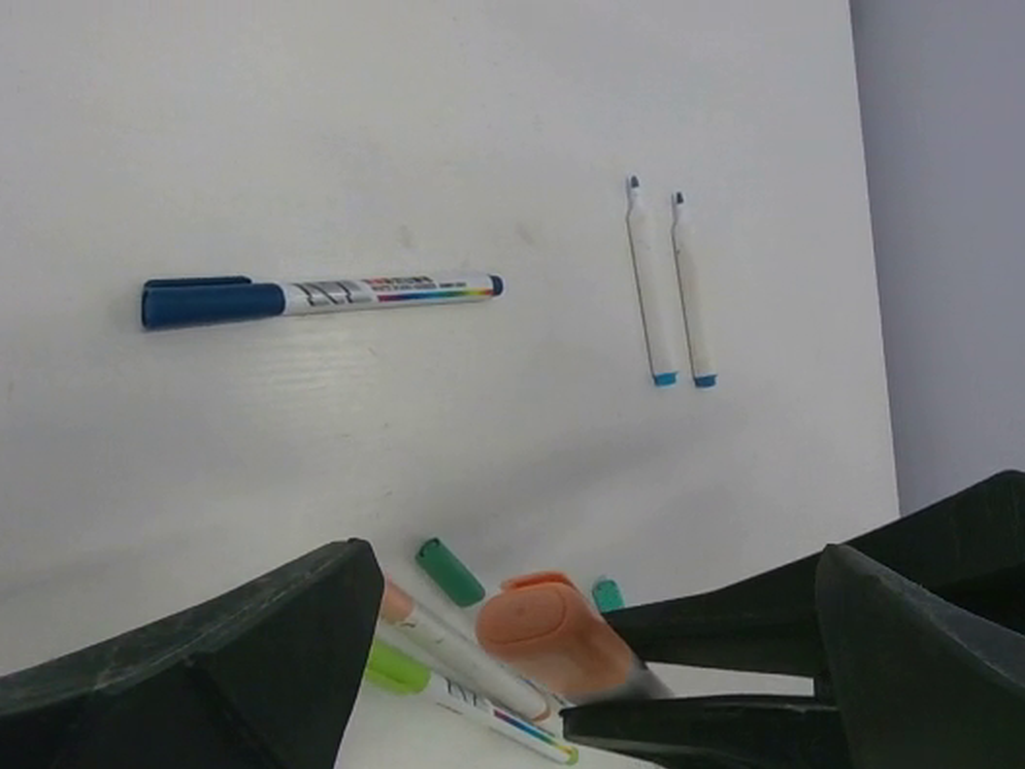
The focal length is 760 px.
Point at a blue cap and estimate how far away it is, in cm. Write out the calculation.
Position in the image: (175, 301)
Opposite edges: (141, 305), (285, 298)
Apparent span = √((285 - 141)² + (305 - 298)²) = 144 px
Actual span ≈ 4.1 cm
Distance = focal length · actual span / apparent span = 760 · 4.1 / 144 = 21.6 cm
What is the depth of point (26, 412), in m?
0.20
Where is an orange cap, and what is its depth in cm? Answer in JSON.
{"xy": [538, 626], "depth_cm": 15.7}
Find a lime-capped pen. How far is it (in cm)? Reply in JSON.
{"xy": [391, 670], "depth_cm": 27.4}
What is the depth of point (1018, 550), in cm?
15.6
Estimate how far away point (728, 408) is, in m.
0.48
